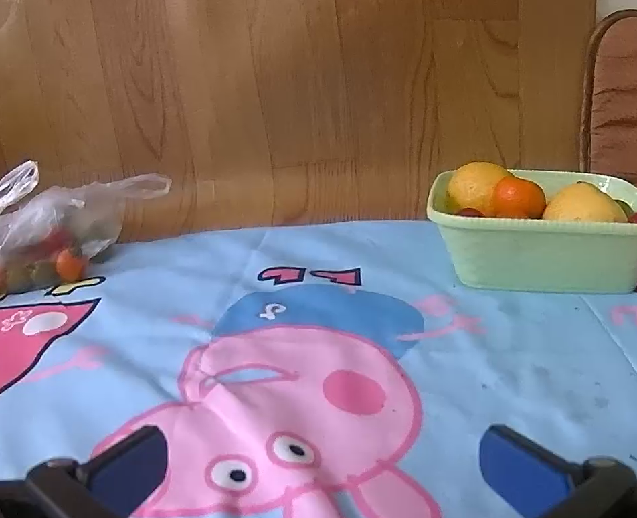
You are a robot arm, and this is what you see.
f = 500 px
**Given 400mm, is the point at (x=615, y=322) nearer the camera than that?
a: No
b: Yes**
b

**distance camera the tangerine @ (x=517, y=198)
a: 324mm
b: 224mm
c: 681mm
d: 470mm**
a

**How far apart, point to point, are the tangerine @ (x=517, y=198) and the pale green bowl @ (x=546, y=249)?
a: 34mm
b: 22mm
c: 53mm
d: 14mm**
c

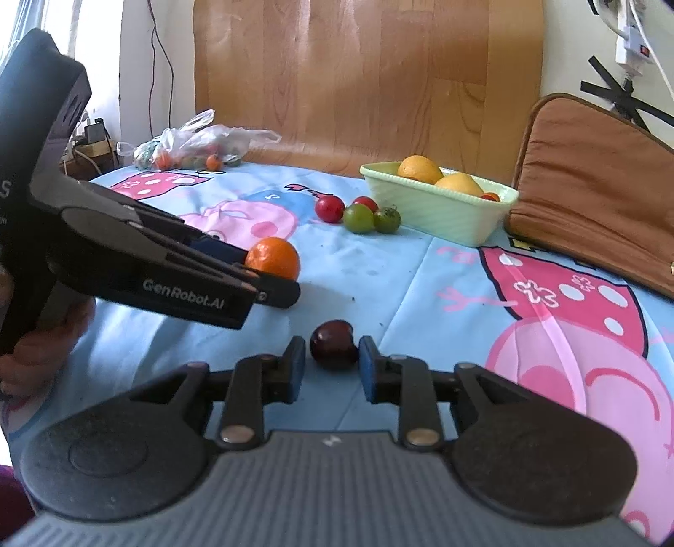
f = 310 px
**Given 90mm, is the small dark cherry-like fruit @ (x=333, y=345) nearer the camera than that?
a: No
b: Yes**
a

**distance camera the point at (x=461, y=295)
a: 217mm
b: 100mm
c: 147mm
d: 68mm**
a

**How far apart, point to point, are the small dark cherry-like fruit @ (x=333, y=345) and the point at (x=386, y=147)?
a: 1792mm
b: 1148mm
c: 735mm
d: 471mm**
d

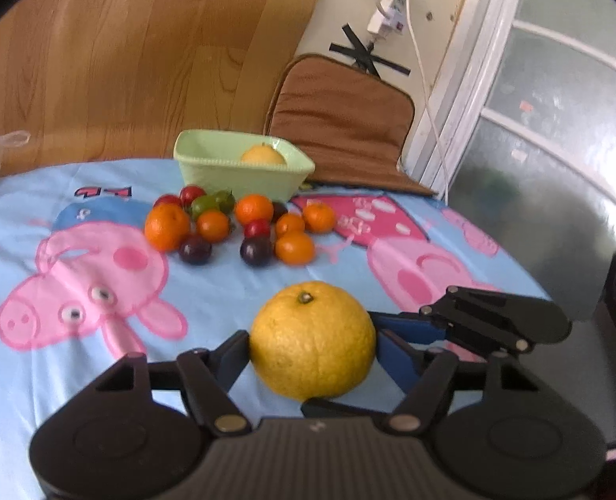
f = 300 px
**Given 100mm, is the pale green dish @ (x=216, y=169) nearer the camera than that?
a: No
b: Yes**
a

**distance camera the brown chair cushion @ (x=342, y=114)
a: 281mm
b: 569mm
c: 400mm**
b

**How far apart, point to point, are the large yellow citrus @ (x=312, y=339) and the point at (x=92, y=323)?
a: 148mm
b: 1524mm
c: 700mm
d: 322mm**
a

